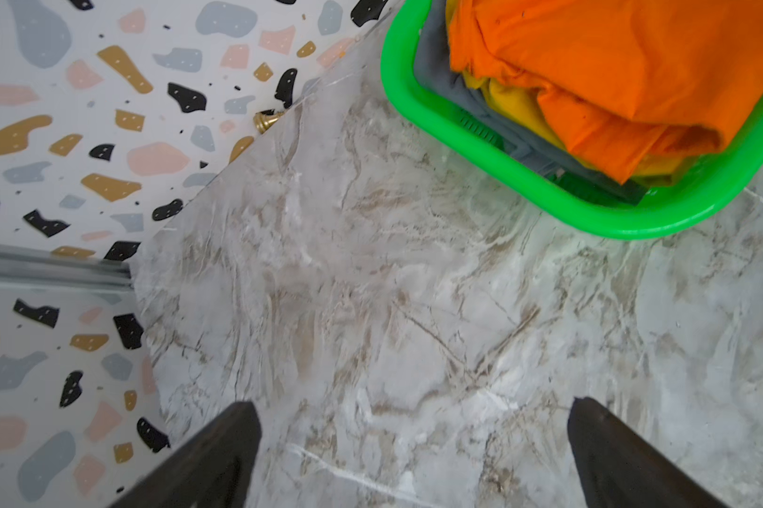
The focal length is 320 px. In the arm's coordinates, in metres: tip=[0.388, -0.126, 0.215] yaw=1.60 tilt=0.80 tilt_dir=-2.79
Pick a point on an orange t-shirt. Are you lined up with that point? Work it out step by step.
Orange t-shirt: pixel (654, 41)
Where the gripper would land, going straight down: (488, 358)
Offset right in the picture ≈ 0.129 m
Offset up in the picture ≈ 0.189 m
Picture right, in the arm's axes = (cos(yaw), sin(yaw)) = (cos(1.60), sin(1.60)) = (-0.029, 1.000)
Picture up, in the arm's axes = (-sin(yaw), cos(yaw)) = (-1.000, -0.029)
Move = offset right × picture right + offset up × picture up = 0.129 × (-0.029, 1.000) + 0.189 × (-1.000, -0.029) = (-0.193, 0.124) m
New position = tip + move = (0.388, -0.126) + (-0.193, 0.124) = (0.195, -0.002) m
Distance to move = √((-0.193)² + 0.124²) = 0.229 m
Lined up (within 0.02 m)? 0.229 ≥ 0.02, so no
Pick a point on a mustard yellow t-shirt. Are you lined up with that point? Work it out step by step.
Mustard yellow t-shirt: pixel (512, 106)
Where the gripper would land, going straight down: (488, 358)
Offset right in the picture ≈ 0.038 m
Offset up in the picture ≈ 0.182 m
Picture right, in the arm's axes = (cos(yaw), sin(yaw)) = (cos(1.60), sin(1.60)) = (-0.029, 1.000)
Picture up, in the arm's axes = (-sin(yaw), cos(yaw)) = (-1.000, -0.029)
Move = offset right × picture right + offset up × picture up = 0.038 × (-0.029, 1.000) + 0.182 × (-1.000, -0.029) = (-0.183, 0.033) m
New position = tip + move = (0.388, -0.126) + (-0.183, 0.033) = (0.205, -0.093) m
Distance to move = √((-0.183)² + 0.033²) = 0.186 m
Lined up (within 0.02 m)? 0.186 ≥ 0.02, so no
